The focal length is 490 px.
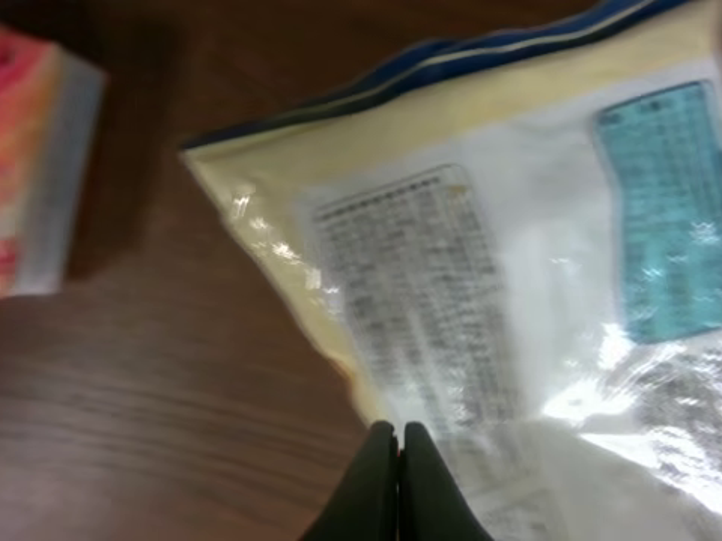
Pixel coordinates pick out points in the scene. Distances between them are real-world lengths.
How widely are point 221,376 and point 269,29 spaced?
114mm

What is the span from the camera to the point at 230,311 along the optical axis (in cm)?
16.5

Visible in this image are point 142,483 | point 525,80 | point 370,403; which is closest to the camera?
point 525,80

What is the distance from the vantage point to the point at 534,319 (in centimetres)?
14.1

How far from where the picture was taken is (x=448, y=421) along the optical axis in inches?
5.82

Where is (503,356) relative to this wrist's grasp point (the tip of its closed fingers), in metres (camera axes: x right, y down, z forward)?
(0.036, -0.009, 0.048)

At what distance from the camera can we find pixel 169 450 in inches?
6.86

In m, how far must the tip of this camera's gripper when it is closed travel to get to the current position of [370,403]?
0.062

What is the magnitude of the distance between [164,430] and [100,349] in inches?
1.42

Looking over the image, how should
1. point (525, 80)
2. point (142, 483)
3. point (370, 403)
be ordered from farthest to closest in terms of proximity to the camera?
1. point (142, 483)
2. point (370, 403)
3. point (525, 80)

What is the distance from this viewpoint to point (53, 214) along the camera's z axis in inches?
6.13

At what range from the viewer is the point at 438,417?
0.486 feet

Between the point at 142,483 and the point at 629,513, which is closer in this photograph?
the point at 629,513

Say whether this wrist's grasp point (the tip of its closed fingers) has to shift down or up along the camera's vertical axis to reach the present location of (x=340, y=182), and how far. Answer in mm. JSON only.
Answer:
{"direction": "up", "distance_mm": 60}

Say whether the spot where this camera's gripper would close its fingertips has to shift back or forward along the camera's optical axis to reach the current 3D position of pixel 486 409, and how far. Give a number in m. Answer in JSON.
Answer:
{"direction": "forward", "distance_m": 0.051}

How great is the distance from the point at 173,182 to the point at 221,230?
0.023 metres

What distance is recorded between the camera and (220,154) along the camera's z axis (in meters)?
0.154

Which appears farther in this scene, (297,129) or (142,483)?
(142,483)

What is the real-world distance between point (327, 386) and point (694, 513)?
0.121 meters

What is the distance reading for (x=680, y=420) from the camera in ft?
0.456

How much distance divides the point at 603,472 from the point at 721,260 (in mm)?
72

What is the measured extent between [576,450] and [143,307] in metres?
0.148

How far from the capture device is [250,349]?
165mm

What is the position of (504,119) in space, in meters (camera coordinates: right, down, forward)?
(0.040, -0.042, 0.134)

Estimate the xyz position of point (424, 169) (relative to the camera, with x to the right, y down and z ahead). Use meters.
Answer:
(0.018, -0.029, 0.138)

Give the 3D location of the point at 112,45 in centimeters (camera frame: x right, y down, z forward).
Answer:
(-8.1, -7.3, 16.4)

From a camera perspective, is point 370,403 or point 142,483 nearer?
point 370,403
